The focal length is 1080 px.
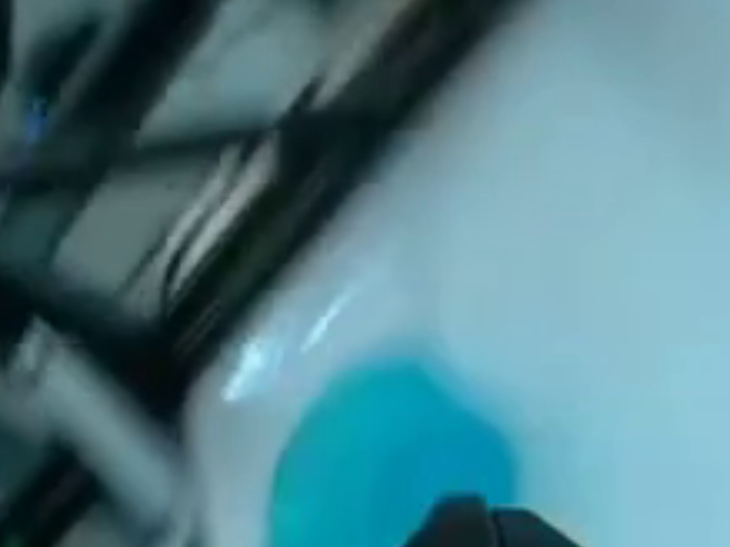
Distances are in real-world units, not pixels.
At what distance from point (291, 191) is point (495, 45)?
0.150 m

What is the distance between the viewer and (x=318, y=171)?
66.7 cm

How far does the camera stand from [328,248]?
661mm

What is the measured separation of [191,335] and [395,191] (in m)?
0.169

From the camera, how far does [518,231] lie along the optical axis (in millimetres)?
526

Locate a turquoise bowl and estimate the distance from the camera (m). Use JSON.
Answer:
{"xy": [378, 498], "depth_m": 0.502}

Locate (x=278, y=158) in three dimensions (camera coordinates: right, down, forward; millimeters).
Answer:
(-52, -69, 664)

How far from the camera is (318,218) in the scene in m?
0.679

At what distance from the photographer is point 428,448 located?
0.494 metres

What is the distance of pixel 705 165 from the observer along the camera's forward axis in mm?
455

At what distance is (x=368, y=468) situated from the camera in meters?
0.519

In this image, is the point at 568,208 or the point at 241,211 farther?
the point at 241,211

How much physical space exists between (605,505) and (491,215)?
7.50 inches

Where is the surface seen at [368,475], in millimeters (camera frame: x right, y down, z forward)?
(2, 97, 516)

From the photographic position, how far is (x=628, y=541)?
1.258 ft

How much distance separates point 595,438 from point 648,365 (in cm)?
3.6

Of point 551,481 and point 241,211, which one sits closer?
point 551,481
